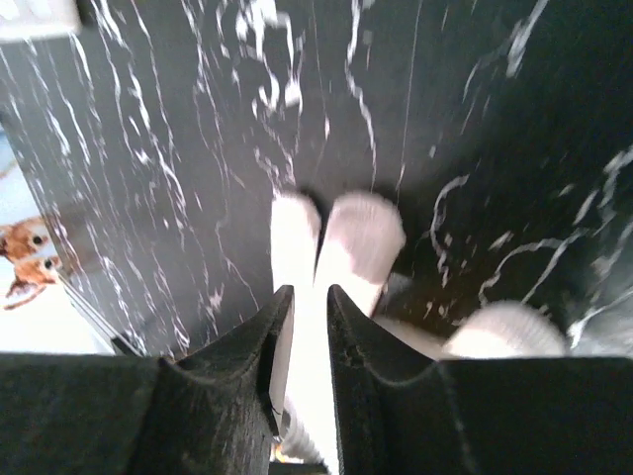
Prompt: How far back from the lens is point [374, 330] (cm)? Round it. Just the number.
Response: 10

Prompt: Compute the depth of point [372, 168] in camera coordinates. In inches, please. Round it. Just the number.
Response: 5

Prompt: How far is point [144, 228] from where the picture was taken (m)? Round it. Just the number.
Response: 0.31

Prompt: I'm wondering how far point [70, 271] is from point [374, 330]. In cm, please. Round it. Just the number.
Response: 64

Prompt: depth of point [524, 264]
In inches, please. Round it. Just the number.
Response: 4

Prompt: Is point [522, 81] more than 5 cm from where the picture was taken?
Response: Yes.

